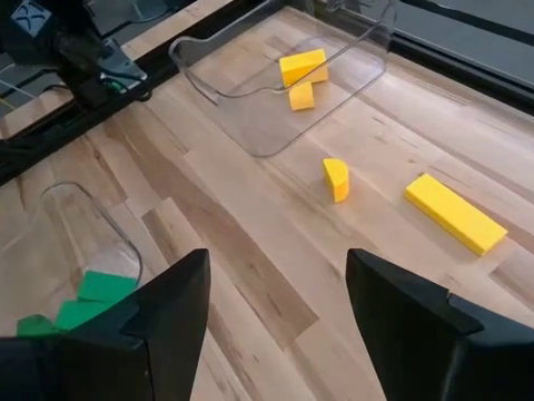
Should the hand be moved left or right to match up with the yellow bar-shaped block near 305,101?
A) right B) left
A

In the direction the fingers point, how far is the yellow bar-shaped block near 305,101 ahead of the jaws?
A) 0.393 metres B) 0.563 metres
A

